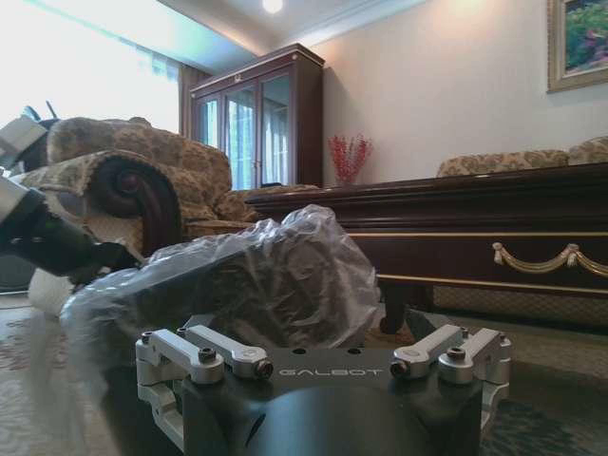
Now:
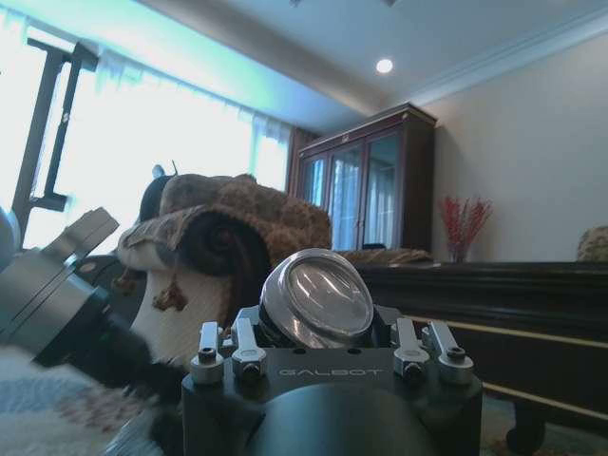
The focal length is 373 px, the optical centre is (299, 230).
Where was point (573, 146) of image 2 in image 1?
[435, 90]
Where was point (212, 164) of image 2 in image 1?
[93, 106]
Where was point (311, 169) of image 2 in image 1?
[204, 110]
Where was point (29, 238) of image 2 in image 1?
out of view
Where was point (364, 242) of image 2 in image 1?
[262, 182]
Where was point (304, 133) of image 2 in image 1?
[193, 71]
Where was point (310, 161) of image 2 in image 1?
[203, 101]
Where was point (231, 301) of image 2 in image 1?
[145, 240]
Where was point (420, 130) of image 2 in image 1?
[309, 71]
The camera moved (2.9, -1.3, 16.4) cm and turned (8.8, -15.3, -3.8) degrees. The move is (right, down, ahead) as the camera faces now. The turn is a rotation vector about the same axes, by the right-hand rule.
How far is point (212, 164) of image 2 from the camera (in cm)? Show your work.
Match in image 1: (93, 106)
Lens distortion: small
Without the rotation = (93, 106) rotated by (-8.8, 15.3, 3.8) degrees = (219, 167)
Disparity in x = 219 - 212 = 7 px, too small to triangulate
Depth by eye: about 390.6 cm
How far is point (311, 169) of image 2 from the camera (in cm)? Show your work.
Match in image 1: (204, 110)
Lens distortion: small
Without the rotation = (204, 110) rotated by (-8.8, 15.3, 3.8) degrees = (313, 171)
Disparity in x = 313 - 311 = 2 px, too small to triangulate
Depth by eye: about 420.7 cm
